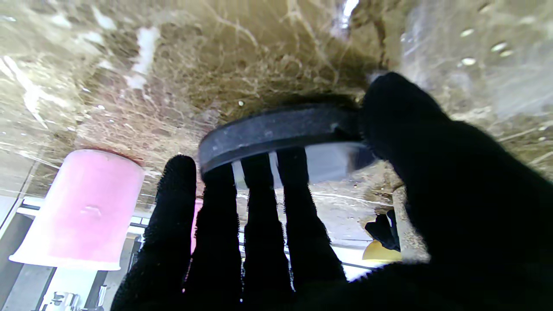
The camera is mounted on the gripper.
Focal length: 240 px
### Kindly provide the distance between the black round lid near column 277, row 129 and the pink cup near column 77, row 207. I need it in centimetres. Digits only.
15.4

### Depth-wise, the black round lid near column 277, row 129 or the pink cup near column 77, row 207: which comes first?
black round lid

